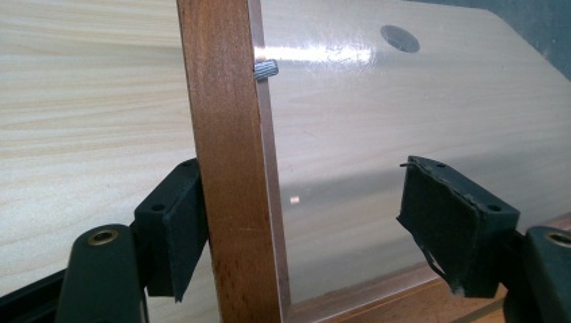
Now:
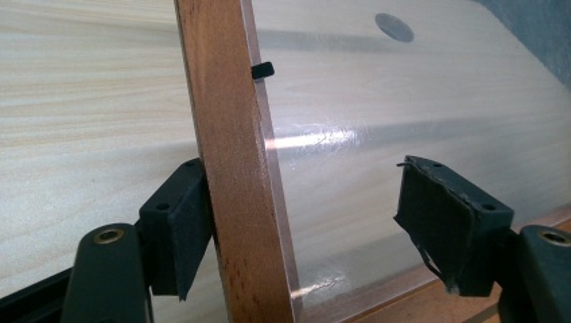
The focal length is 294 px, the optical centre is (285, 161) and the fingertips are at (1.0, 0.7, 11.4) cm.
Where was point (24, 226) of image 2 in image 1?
[48, 226]
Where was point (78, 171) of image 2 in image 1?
[96, 177]
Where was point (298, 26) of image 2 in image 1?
[303, 40]
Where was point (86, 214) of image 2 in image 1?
[101, 217]
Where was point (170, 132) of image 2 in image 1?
[178, 142]
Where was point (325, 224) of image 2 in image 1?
[322, 228]
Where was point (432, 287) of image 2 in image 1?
[423, 289]
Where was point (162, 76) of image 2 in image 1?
[173, 90]
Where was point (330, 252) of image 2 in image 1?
[325, 255]
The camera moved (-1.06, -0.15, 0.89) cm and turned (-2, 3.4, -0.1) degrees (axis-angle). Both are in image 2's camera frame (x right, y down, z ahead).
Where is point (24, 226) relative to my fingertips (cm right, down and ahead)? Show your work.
In image 1: (48, 226)
Lens distortion: small
Without the rotation = (48, 226) rotated by (2, -3.4, 0.1) degrees = (20, 218)
Shift in y = 218 - 226 = -8 px, too small to triangulate
Depth ≈ 12.4 cm
Right of the camera = (x - centre x) * depth / focal length = (24 - 285) * 12.4 / 294 = -11.0 cm
Down from the camera = (y - centre y) * depth / focal length = (226 - 161) * 12.4 / 294 = 2.7 cm
Offset = (right, down, depth) - fingertips = (-11.0, 2.7, 12.4) - (1.0, 0.7, 11.4) = (-12.0, 2.0, 1.0) cm
Between the fingers? no
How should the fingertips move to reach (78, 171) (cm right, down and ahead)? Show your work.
In image 1: (96, 177)
Lens distortion: small
Without the rotation = (96, 177) rotated by (2, -3.4, 0.1) degrees = (71, 167)
Shift in x = 71 - 78 = -7 px, too small to triangulate
Depth ≈ 14.2 cm
Right of the camera = (x - centre x) * depth / focal length = (78 - 285) * 14.2 / 294 = -10.0 cm
Down from the camera = (y - centre y) * depth / focal length = (171 - 161) * 14.2 / 294 = 0.5 cm
Offset = (right, down, depth) - fingertips = (-10.0, 0.5, 14.2) - (1.0, 0.7, 11.4) = (-11.0, -0.2, 2.8) cm
Between the fingers? no
